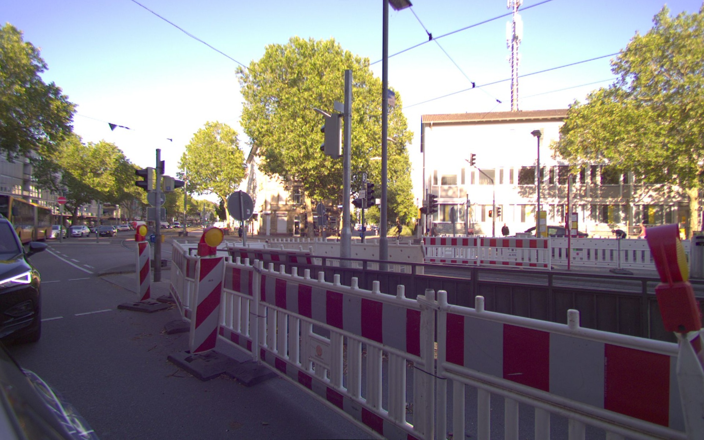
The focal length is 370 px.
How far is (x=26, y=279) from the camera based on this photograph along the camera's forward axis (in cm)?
426

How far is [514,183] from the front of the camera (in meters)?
36.8

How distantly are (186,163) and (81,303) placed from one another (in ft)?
185

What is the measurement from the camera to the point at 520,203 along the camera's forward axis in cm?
3666

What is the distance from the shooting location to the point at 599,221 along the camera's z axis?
3548 centimetres

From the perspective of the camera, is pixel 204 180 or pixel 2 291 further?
pixel 204 180

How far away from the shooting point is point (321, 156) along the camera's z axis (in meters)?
34.4

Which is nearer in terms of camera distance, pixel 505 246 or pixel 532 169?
pixel 505 246

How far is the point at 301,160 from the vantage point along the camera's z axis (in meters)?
35.7

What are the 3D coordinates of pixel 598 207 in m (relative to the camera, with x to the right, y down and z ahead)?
(24.49, -1.08, 35.51)

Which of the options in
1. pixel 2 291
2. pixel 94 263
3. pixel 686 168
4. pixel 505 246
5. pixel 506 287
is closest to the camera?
pixel 2 291

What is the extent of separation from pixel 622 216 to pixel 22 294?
4355 centimetres

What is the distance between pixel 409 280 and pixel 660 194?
37.1 metres

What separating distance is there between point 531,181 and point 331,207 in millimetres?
28487

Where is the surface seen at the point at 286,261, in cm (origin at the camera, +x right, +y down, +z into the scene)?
(-92, 64, 567)

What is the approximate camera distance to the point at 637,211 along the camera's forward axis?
1386 inches

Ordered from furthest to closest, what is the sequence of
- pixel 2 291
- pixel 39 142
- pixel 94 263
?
pixel 39 142 → pixel 94 263 → pixel 2 291

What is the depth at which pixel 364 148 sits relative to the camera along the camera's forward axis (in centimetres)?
3790

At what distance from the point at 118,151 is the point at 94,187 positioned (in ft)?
46.4

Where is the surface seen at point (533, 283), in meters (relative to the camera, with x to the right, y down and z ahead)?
(5.40, 1.82, 10.56)

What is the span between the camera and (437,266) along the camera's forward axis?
414 cm

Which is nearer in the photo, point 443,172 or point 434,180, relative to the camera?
point 443,172

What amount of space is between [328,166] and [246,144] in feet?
31.4
